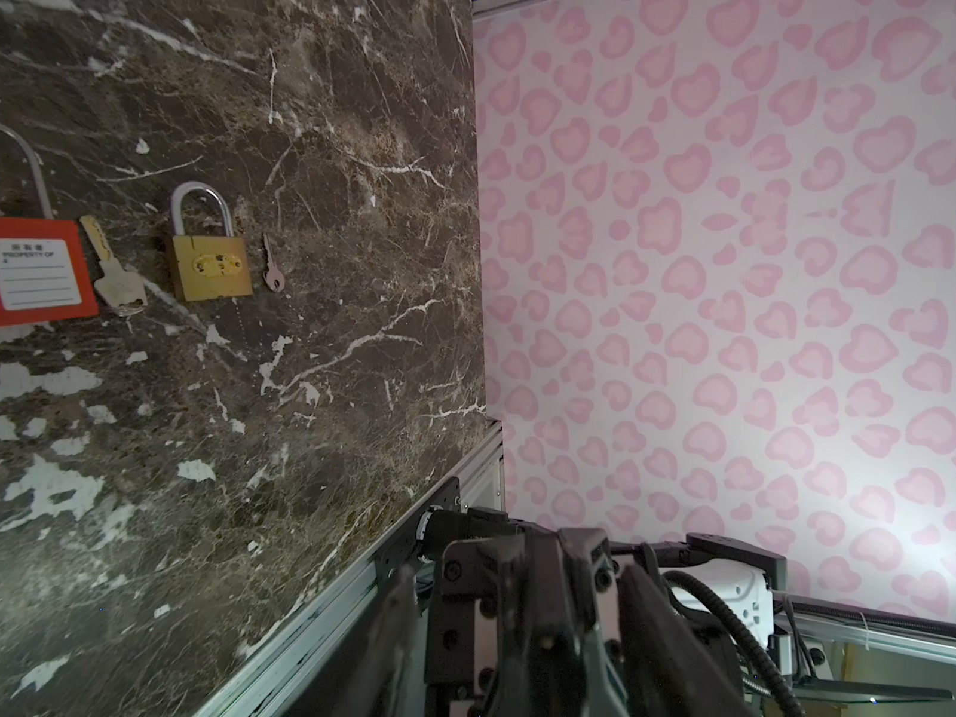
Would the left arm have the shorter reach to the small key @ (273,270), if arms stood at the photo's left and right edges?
yes

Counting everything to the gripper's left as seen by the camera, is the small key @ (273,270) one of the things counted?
yes

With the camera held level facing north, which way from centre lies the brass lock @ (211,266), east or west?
west

